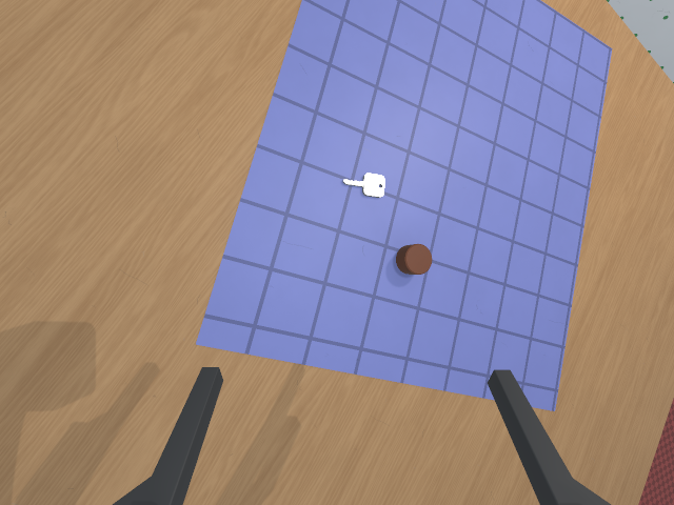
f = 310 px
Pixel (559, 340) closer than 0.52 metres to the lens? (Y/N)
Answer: Y
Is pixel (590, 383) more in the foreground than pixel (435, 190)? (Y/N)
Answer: N
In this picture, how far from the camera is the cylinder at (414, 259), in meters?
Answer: about 0.302 metres
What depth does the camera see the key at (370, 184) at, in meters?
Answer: about 0.311 metres
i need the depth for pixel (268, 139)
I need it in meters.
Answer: about 0.286 metres
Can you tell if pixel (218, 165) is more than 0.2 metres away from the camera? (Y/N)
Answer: Y
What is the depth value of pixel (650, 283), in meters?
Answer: about 0.438 metres
